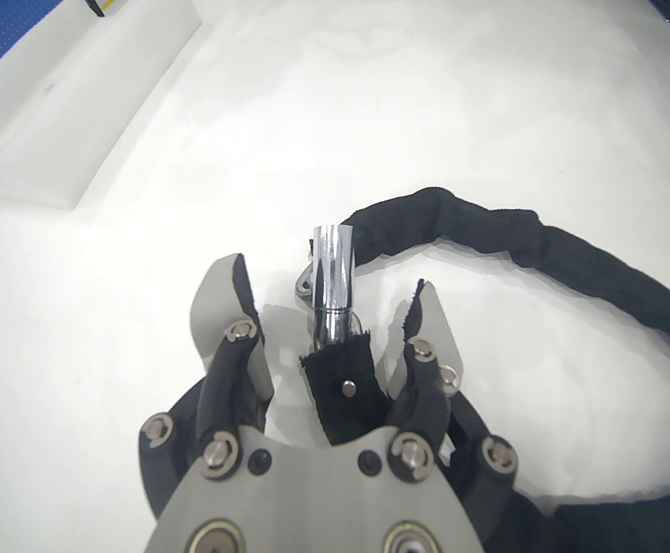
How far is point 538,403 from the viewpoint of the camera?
4.68 inches

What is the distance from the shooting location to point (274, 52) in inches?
8.91

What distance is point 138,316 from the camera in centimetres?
14.2

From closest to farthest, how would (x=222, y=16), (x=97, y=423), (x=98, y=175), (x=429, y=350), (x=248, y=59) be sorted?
1. (x=429, y=350)
2. (x=97, y=423)
3. (x=98, y=175)
4. (x=248, y=59)
5. (x=222, y=16)

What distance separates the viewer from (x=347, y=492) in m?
0.054

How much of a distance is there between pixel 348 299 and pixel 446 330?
4.0cm

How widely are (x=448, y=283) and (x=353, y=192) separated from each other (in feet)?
0.260

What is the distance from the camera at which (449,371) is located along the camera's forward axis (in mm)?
86

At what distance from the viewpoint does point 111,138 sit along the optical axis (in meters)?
0.193

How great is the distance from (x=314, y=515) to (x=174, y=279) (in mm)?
145

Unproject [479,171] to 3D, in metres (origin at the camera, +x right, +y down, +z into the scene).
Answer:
(0.092, -0.067, 0.168)

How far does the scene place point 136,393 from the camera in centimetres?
12.7

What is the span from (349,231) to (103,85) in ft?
0.779

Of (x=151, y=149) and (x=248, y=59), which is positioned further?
(x=248, y=59)

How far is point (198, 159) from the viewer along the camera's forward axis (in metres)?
0.184

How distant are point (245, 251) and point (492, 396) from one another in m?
0.150

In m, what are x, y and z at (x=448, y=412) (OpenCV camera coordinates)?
(0.032, 0.038, 0.072)

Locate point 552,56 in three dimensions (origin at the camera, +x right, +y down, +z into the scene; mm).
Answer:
(181, -183, 206)

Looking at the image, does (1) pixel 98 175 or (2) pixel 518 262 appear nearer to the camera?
(2) pixel 518 262

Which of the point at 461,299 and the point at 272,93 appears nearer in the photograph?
the point at 461,299

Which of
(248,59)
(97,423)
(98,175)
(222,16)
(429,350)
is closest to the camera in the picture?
(429,350)

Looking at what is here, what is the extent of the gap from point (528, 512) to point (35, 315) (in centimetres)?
28.4

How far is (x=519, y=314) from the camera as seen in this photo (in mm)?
134
